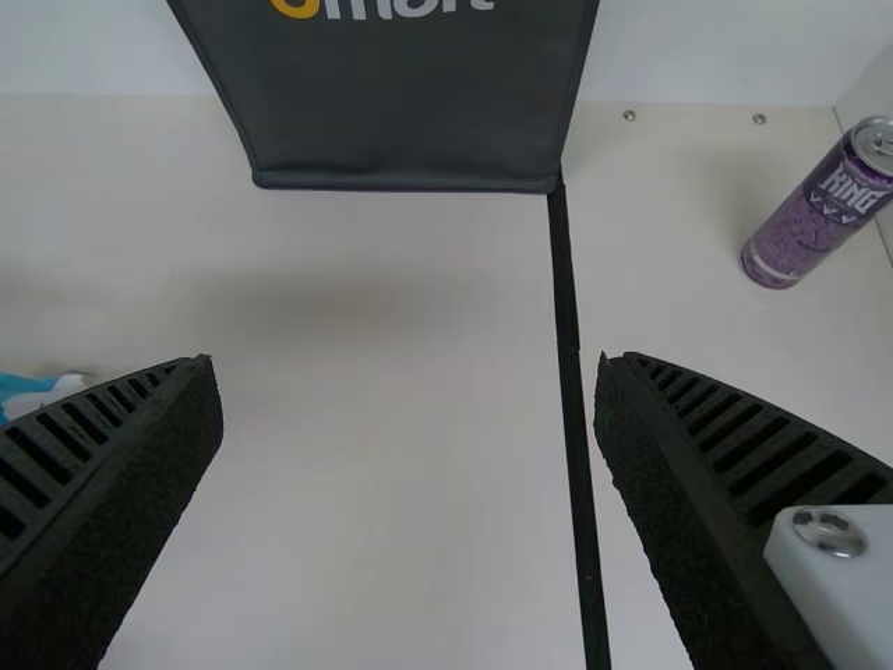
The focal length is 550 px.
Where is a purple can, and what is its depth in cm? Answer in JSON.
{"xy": [847, 189], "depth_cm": 38.4}
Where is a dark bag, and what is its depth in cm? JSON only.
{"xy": [349, 94], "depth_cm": 44.2}
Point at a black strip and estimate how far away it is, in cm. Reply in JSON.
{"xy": [560, 226], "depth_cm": 52.6}
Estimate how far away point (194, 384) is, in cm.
10.3
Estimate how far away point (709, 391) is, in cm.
9.5
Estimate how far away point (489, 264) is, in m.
0.51
